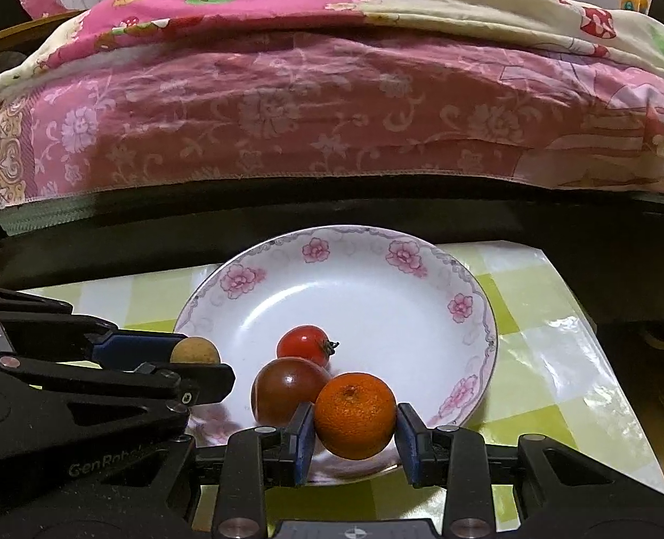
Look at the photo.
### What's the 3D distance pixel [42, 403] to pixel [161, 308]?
About 211 mm

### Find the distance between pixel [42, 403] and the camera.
About 75 mm

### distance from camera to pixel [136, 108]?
About 261 mm

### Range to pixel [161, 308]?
About 278 mm

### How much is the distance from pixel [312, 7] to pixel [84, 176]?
About 229 mm

